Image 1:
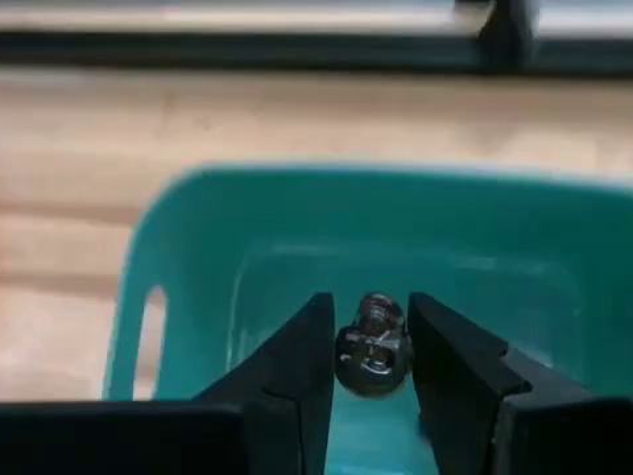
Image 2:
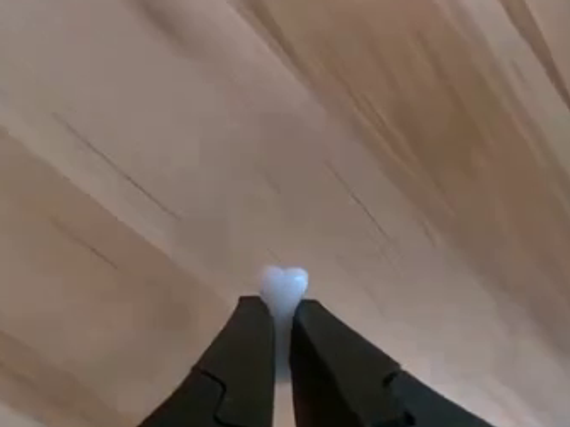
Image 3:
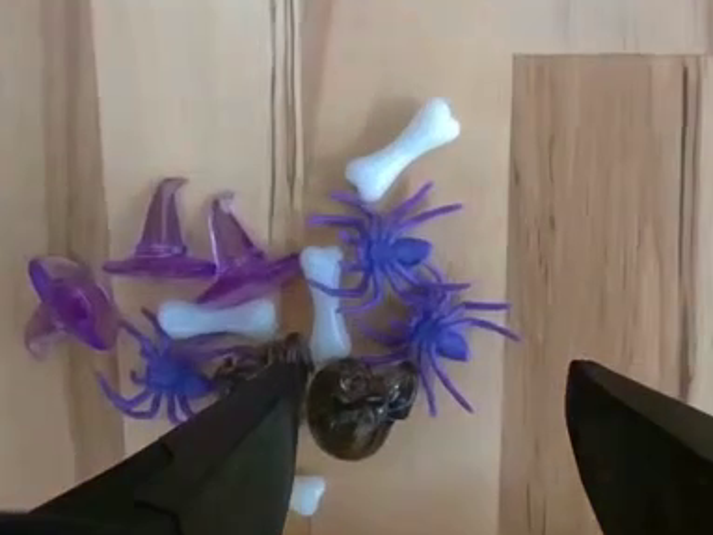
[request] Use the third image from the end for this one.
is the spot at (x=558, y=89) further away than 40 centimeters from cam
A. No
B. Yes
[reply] A
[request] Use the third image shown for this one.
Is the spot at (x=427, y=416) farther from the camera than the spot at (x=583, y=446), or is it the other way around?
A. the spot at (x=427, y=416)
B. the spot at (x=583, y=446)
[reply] A
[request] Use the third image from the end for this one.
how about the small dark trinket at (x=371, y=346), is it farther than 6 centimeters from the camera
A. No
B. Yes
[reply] B
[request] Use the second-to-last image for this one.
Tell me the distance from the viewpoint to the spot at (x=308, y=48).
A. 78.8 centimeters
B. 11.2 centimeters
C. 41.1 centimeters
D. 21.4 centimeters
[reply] B
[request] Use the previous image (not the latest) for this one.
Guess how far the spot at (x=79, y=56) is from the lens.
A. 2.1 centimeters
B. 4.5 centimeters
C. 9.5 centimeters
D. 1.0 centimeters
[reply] C
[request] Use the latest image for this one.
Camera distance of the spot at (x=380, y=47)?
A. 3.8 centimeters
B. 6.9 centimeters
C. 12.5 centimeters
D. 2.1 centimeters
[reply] C
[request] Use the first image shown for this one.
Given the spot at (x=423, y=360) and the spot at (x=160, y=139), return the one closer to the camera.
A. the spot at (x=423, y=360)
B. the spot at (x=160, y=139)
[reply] A
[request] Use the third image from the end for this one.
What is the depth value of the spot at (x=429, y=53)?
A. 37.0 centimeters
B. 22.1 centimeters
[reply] B
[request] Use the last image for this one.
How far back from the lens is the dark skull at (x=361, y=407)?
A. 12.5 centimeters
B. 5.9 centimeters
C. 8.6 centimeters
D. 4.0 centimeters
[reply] A
